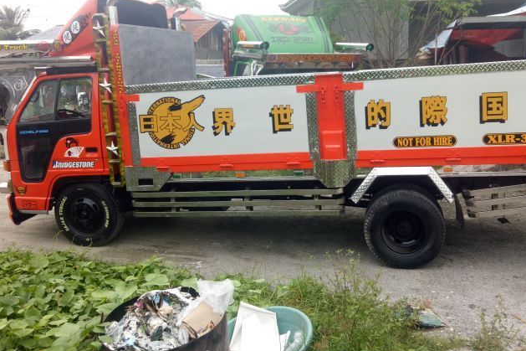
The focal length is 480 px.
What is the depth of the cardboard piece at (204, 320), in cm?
274.2
